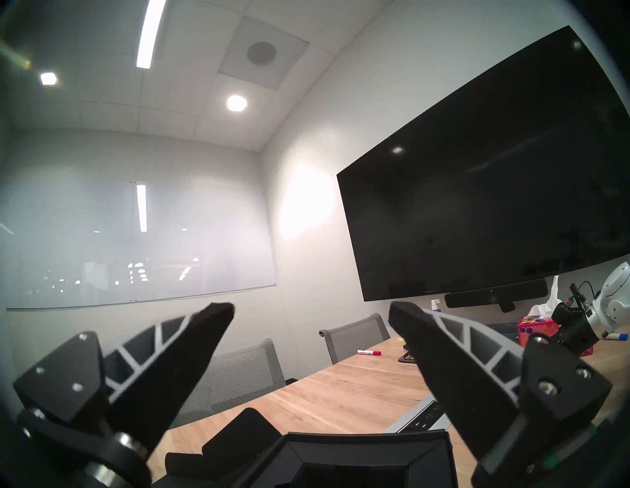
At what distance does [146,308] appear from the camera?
6.662 ft

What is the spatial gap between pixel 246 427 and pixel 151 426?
33.2cm

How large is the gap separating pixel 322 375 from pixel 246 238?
2.125m

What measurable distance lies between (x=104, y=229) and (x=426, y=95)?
9.252 feet

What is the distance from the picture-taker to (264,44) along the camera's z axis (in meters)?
1.729

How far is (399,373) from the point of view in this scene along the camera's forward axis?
2.642 feet

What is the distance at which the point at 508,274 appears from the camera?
0.937 m

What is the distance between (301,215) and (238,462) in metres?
2.205

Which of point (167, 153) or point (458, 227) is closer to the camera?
point (458, 227)

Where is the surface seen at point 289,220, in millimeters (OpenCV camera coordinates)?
(-259, -233, 2619)

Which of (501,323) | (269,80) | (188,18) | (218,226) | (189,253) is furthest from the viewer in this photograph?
(218,226)

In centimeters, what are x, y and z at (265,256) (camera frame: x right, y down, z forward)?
(-57.5, 18.1, 286.8)

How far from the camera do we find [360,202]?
160.8cm

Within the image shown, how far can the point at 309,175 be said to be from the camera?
229.3 centimetres

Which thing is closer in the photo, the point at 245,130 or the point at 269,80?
the point at 269,80

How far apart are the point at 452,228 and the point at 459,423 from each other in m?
1.254

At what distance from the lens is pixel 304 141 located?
7.733 ft

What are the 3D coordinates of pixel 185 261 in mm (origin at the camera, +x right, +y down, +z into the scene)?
(-1299, 200, 2348)

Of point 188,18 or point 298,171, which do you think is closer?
point 188,18

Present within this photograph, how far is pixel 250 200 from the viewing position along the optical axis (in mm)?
2956

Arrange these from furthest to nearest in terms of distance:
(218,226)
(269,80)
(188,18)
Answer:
(218,226), (269,80), (188,18)

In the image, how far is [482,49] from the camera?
100.8 centimetres

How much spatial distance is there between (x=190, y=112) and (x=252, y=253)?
5.417 ft
